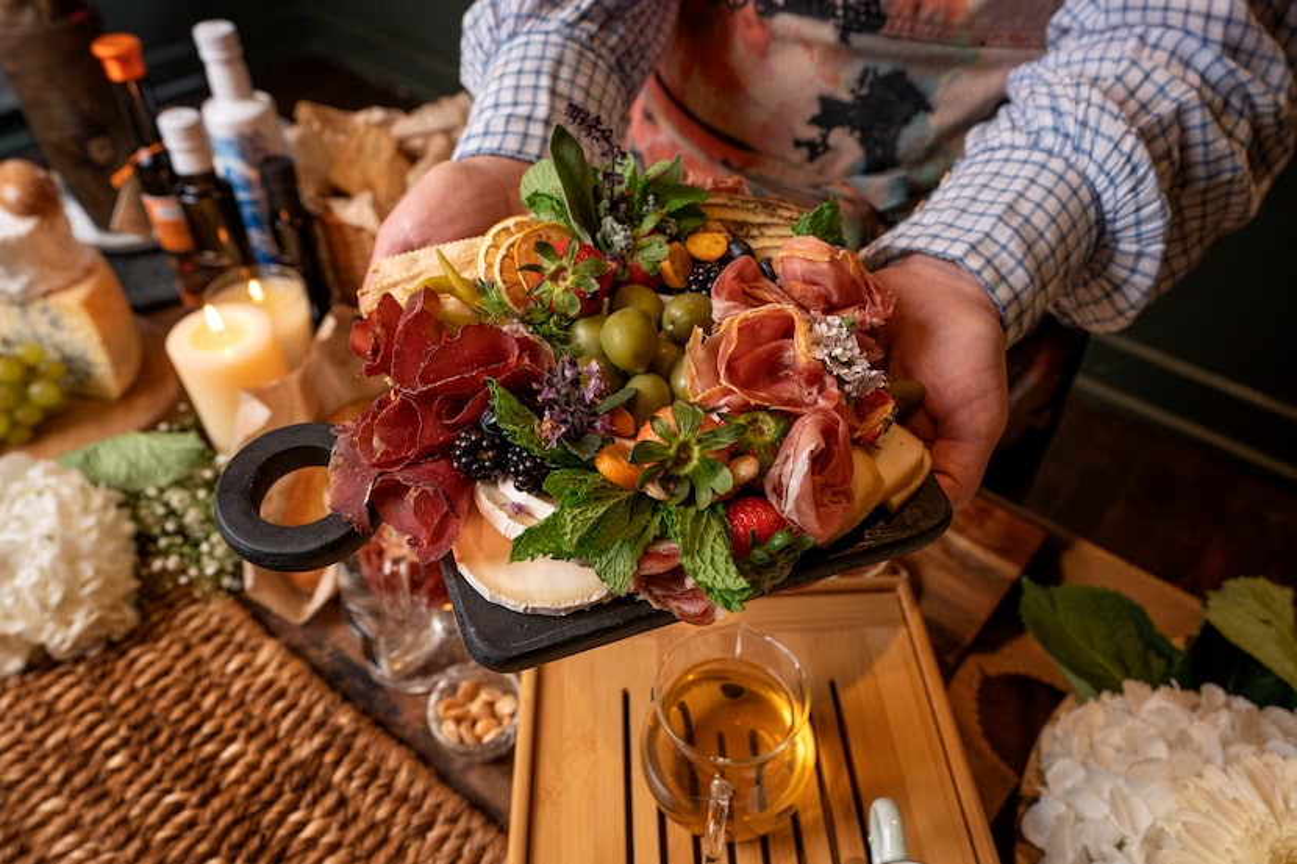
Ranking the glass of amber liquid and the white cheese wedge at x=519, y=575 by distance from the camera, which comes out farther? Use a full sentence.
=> Of the glass of amber liquid and the white cheese wedge at x=519, y=575, the one sitting further away is the glass of amber liquid.
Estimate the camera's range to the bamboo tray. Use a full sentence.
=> Seen from the camera, the bamboo tray lies at a depth of 72.1 cm.
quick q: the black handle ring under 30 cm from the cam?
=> No.
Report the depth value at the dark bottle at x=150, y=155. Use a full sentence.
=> The photo places the dark bottle at x=150, y=155 at a depth of 106.1 cm.
